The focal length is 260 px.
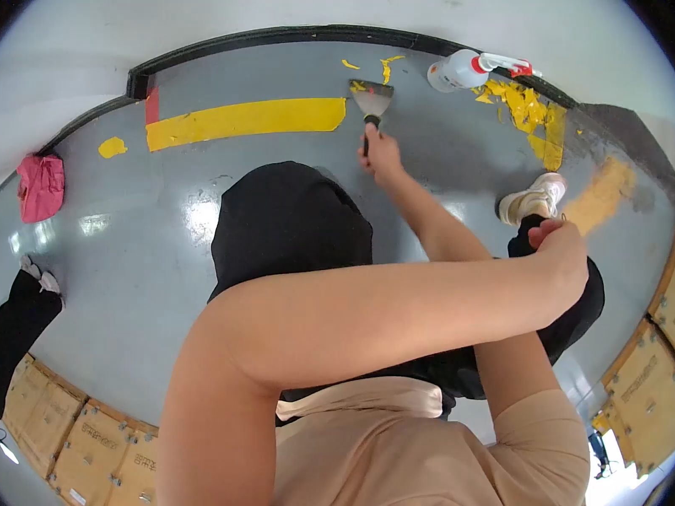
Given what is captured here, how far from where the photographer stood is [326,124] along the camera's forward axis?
20.02 inches

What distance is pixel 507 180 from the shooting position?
55.0cm

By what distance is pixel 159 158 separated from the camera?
0.527 metres

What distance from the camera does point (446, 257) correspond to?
30.9 cm

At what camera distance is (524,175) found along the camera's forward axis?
21.09 inches

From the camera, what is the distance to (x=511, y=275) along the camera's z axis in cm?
11.9

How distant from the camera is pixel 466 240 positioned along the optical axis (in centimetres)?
29.9

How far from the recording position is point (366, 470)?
0.143 metres

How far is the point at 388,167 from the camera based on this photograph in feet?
1.255
